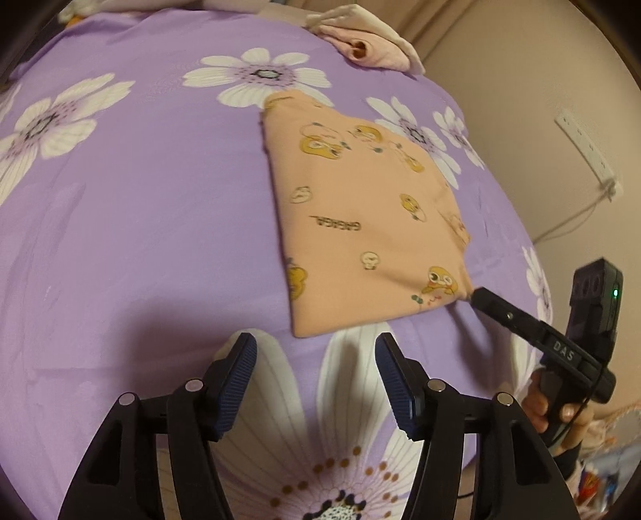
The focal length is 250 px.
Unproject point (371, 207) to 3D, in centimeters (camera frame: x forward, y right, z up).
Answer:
(17.1, 3.8, 4.9)

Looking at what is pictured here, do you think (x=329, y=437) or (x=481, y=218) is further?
(x=481, y=218)

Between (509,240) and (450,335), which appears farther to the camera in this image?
(509,240)

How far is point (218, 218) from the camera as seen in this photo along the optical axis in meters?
0.147

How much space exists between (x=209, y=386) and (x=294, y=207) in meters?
0.118

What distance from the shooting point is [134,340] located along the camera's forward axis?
0.096 meters

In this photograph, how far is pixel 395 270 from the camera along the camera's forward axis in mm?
166

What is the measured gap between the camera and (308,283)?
0.140 metres

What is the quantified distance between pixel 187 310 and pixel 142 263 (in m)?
0.039

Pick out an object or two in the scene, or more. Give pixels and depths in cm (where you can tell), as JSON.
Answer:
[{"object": "power strip", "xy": [585, 144]}, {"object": "purple flowered bedspread", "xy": [140, 224], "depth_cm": 12.2}]

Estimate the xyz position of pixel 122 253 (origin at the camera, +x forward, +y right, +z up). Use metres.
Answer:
(0.110, -0.114, 0.013)

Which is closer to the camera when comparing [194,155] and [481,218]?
[194,155]

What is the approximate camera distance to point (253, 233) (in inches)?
6.09

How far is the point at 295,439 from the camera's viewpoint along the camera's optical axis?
0.108 metres

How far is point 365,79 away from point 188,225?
1.627 ft

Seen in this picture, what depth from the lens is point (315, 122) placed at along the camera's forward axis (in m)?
0.191

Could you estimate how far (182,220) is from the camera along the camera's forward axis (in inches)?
5.33

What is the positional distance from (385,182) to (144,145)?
207 millimetres
